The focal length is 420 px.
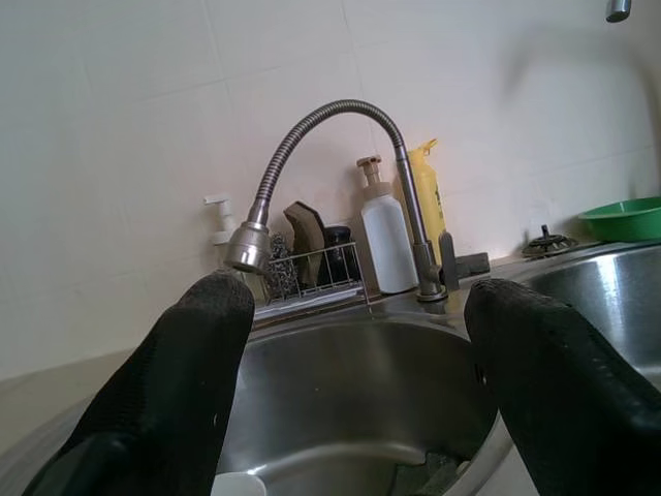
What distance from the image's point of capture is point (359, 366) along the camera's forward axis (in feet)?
1.679

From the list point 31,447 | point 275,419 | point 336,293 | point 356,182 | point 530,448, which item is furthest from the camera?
point 356,182

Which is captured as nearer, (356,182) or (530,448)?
(530,448)

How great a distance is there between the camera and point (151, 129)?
602 millimetres

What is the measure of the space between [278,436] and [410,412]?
16.1 centimetres

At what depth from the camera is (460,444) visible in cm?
45.1

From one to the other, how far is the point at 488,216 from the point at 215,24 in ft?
1.615

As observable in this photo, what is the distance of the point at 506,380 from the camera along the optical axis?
82 millimetres

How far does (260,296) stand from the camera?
58.2 cm

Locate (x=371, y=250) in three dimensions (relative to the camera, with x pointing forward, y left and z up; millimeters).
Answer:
(580, -52, -3)

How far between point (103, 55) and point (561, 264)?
2.286 feet

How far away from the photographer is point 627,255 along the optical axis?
54.1 centimetres

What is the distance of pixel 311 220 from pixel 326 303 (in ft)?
0.374

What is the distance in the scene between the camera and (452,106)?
24.62 inches

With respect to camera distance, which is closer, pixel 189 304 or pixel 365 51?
pixel 189 304

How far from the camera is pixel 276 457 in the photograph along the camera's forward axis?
1.626ft

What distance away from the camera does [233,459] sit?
0.478 meters

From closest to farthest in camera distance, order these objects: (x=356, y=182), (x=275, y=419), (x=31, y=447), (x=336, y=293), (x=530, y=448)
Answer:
(x=530, y=448) → (x=31, y=447) → (x=275, y=419) → (x=336, y=293) → (x=356, y=182)

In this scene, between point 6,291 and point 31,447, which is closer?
point 31,447

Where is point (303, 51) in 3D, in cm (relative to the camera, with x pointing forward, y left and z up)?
(61.0, 4.5, 28.9)

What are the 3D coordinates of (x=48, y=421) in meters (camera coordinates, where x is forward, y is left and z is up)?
(0.409, 0.280, -0.169)

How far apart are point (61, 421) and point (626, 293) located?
2.168 feet

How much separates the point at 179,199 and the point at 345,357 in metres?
0.328
